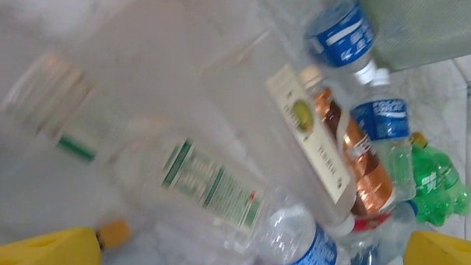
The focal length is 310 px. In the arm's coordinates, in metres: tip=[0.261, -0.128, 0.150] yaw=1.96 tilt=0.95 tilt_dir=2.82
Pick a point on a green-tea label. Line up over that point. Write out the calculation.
Green-tea label: at (195, 174)
Spot straight below the gripper: (109, 217)
Offset right in the image ~ 0.027 m
Offset up in the image ~ 0.027 m
Image right, in the arm's axes = (cos(yaw), sin(yaw)) = (cos(1.96), sin(1.96)) = (-0.379, 0.925)
Image up, in the arm's axes = (-sin(yaw), cos(yaw)) = (-0.925, -0.379)
Move = offset right * image right + offset up * image up = 0.027 * (-0.379, 0.925) + 0.027 * (-0.925, -0.379) = (-0.035, 0.015) m
Goal = tip + move = (0.261, -0.128) + (-0.035, 0.015) = (0.226, -0.113) m
Distance to move = sqrt((-0.035)**2 + 0.015**2) = 0.038 m
Already lined up (within 0.02 m)? 0.038 >= 0.02, so no
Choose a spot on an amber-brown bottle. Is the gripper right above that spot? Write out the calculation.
Amber-brown bottle: at (374, 184)
Spot straight below the gripper: (109, 217)
Offset right in the image ~ 0.235 m
Offset up in the image ~ 0.027 m
Image right, in the arm's axes = (cos(yaw), sin(yaw)) = (cos(1.96), sin(1.96)) = (-0.379, 0.925)
Image up, in the arm's axes = (-sin(yaw), cos(yaw)) = (-0.925, -0.379)
Move = offset right * image right + offset up * image up = 0.235 * (-0.379, 0.925) + 0.027 * (-0.925, -0.379) = (-0.114, 0.207) m
Goal = tip + move = (0.261, -0.128) + (-0.114, 0.207) = (0.147, 0.079) m
Distance to move = sqrt((-0.114)**2 + 0.207**2) = 0.236 m
Lined up (within 0.02 m)? 0.236 >= 0.02, so no
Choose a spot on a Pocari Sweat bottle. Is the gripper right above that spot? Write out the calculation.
Pocari Sweat bottle: at (381, 114)
Spot straight below the gripper: (109, 217)
Offset right in the image ~ 0.281 m
Offset up in the image ~ 0.110 m
Image right, in the arm's axes = (cos(yaw), sin(yaw)) = (cos(1.96), sin(1.96)) = (-0.379, 0.925)
Image up, in the arm's axes = (-sin(yaw), cos(yaw)) = (-0.925, -0.379)
Move = offset right * image right + offset up * image up = 0.281 * (-0.379, 0.925) + 0.110 * (-0.925, -0.379) = (-0.208, 0.218) m
Goal = tip + move = (0.261, -0.128) + (-0.208, 0.218) = (0.053, 0.090) m
Distance to move = sqrt((-0.208)**2 + 0.218**2) = 0.301 m
Lined up (within 0.02 m)? 0.301 >= 0.02, so no
